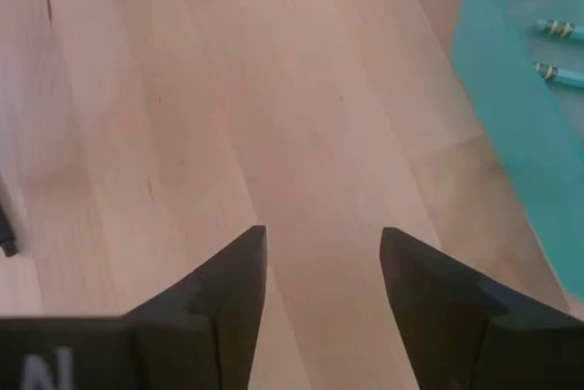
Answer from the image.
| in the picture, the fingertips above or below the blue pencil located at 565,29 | below |
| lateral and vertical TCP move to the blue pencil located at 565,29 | 150 millimeters to the right, then 71 millimeters up |
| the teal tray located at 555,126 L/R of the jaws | right |
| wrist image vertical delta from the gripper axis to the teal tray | 28 millimeters up |
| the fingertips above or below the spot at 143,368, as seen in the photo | above |
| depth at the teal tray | 149 millimeters |
